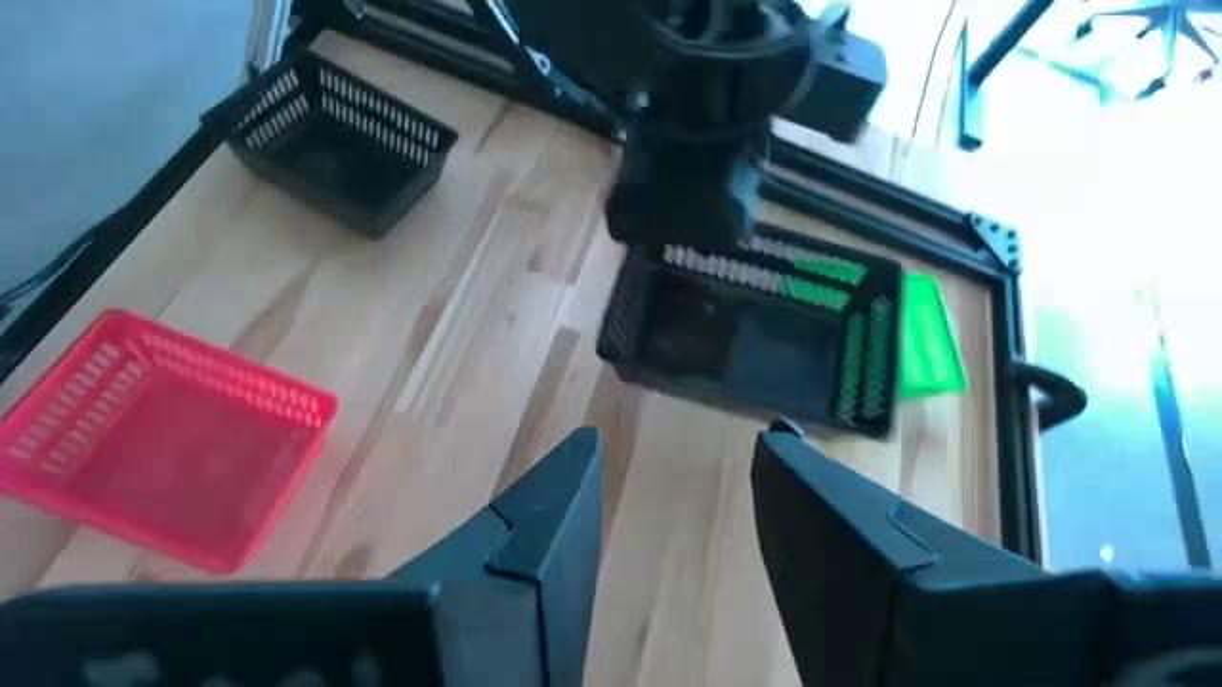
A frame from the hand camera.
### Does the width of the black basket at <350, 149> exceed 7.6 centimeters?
Yes

